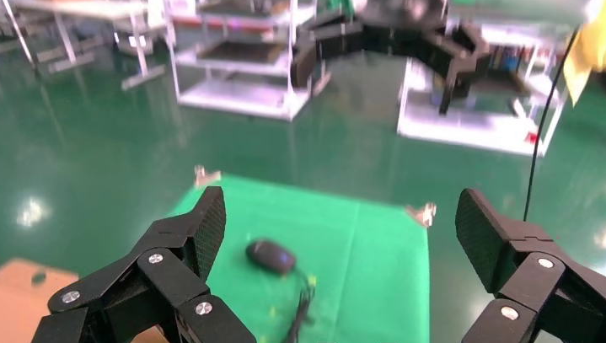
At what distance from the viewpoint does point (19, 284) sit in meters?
0.647

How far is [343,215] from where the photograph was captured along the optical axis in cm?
77.6

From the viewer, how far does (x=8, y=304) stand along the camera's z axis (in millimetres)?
614

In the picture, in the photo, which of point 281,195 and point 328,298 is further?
point 281,195

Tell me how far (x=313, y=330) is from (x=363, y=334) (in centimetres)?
7.9

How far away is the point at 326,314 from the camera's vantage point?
23.33 inches

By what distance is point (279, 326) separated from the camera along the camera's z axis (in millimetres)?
575

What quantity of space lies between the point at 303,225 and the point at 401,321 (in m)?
0.267

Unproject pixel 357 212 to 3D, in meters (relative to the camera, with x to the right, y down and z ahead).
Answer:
(0.118, 0.089, 0.782)

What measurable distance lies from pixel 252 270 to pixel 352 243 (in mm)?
198

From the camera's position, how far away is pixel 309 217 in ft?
2.533

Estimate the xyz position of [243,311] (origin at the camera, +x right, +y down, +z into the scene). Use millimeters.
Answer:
(-97, 229, 599)

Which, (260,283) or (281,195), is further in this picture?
(281,195)

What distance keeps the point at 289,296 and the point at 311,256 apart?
94 millimetres

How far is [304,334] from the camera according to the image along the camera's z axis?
1.861 feet

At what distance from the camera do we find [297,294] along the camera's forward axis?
2.045 ft

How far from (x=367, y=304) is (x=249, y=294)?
0.658 ft

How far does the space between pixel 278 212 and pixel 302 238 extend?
0.290 ft

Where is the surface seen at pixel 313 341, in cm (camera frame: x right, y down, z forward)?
(1.6, 26.2, 55.9)

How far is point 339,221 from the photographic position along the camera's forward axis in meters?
0.764
